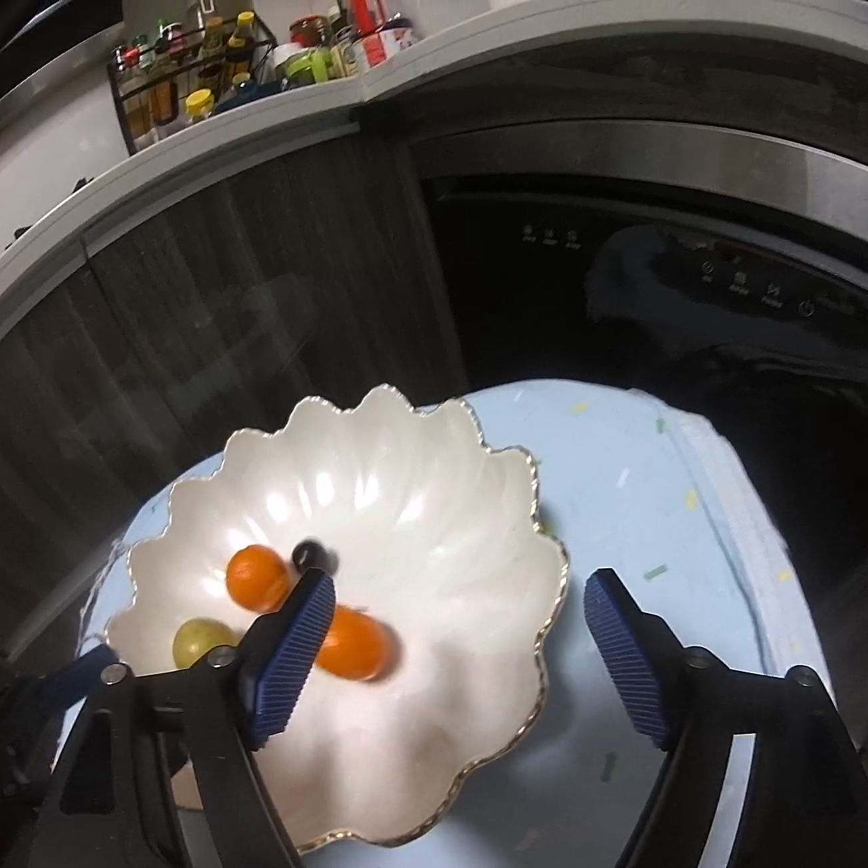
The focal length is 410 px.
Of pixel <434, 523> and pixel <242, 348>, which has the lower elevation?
pixel <434, 523>
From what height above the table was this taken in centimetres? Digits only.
21.9
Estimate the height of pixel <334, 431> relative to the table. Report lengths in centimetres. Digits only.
5.4
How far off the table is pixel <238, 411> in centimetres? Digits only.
0.0
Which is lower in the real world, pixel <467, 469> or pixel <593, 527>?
pixel <593, 527>
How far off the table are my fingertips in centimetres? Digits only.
10.3
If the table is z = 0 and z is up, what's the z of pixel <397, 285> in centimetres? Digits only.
2.6
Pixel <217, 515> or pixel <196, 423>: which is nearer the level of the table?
pixel <196, 423>
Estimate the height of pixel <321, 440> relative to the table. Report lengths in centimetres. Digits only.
5.2
